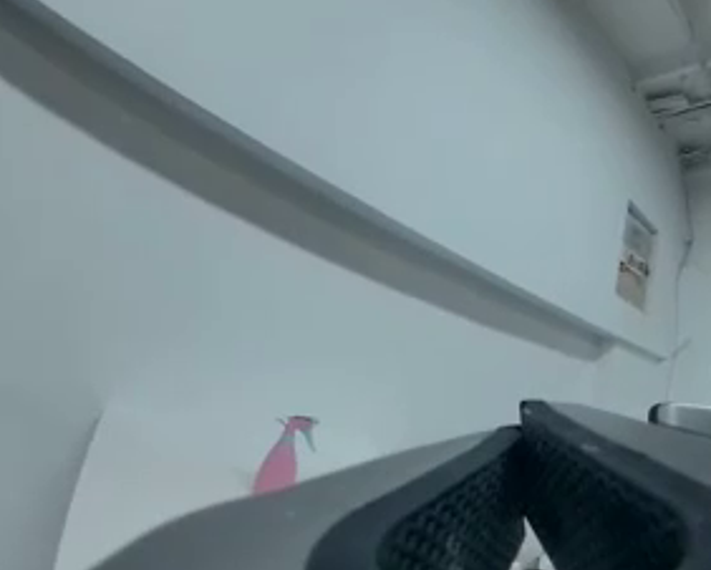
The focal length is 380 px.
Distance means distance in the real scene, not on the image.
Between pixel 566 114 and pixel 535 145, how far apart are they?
30.6 centimetres

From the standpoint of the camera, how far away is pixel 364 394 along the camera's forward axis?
4.025 ft

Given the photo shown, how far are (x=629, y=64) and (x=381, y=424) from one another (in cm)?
234.2

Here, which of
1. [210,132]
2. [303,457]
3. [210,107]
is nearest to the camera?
[210,107]

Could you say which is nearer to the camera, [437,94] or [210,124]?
[210,124]

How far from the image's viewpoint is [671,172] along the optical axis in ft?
6.337

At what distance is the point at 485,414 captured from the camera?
56.79 inches

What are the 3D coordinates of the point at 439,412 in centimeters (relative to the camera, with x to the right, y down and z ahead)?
(27.7, 46.0, 134.7)

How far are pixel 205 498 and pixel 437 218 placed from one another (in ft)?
3.296

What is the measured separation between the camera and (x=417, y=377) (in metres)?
1.305

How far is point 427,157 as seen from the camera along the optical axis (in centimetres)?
108.7

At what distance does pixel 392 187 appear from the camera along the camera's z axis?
1.043 m

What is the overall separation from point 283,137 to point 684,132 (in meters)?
2.638

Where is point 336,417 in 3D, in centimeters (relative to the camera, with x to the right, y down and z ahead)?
(-6.8, 39.4, 119.1)

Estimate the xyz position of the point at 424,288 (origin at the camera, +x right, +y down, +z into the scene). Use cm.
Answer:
(23.0, 1.6, 130.5)

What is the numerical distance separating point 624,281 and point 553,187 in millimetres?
767

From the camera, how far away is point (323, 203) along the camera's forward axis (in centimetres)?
114.6

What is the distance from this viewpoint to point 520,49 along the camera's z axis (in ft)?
4.048

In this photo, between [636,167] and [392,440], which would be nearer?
[392,440]

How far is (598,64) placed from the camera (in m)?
1.490

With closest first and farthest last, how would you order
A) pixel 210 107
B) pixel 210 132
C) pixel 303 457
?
pixel 210 107
pixel 210 132
pixel 303 457

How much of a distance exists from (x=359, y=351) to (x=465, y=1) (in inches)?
49.69
